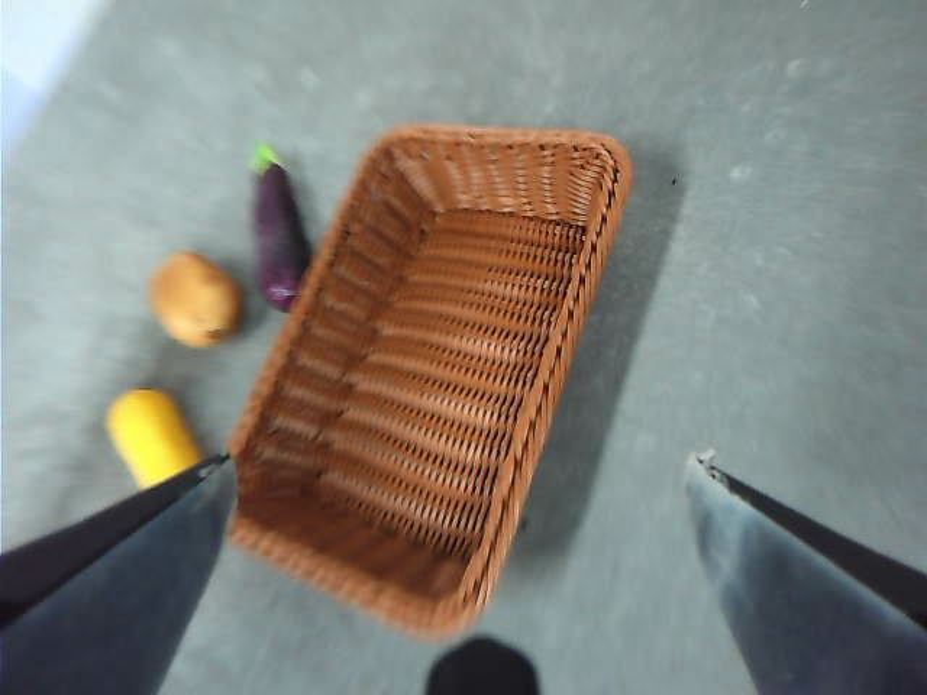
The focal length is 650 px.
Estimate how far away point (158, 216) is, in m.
0.61
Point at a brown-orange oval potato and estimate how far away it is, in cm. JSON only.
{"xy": [194, 296], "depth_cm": 49.5}
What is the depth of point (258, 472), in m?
0.39
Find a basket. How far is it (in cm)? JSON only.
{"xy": [387, 440], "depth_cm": 41.9}
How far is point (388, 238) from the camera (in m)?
0.45
